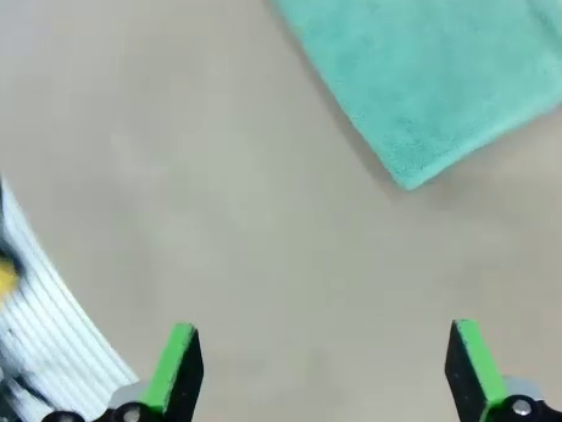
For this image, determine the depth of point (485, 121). 27.5 centimeters.
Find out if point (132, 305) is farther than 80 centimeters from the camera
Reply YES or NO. NO.
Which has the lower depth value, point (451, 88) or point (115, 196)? Point (451, 88).
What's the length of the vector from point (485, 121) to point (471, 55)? 4.6 centimeters.
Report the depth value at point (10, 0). 35.6 centimeters.
